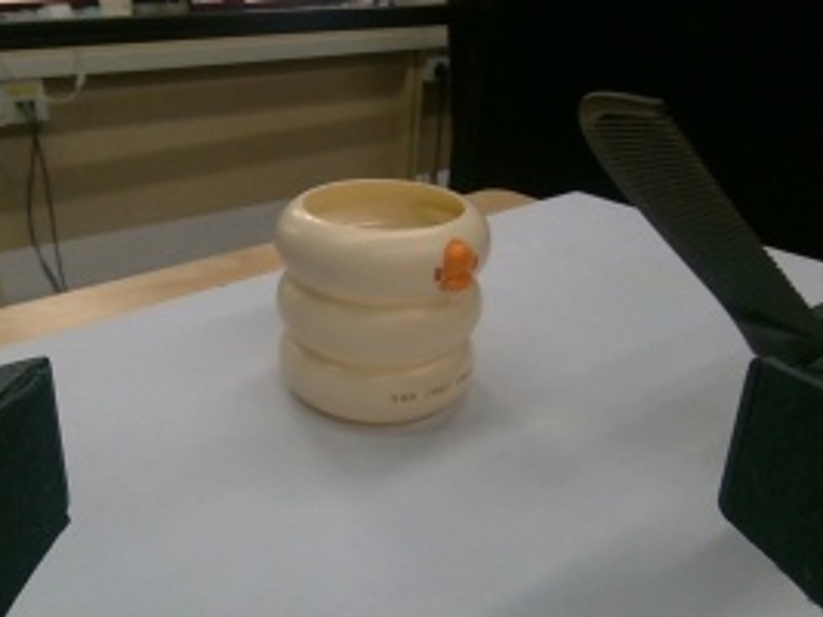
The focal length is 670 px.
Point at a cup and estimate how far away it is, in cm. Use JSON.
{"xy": [380, 239], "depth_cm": 28.5}
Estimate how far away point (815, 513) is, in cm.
8.1
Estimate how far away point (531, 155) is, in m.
1.493
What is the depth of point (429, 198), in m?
0.343
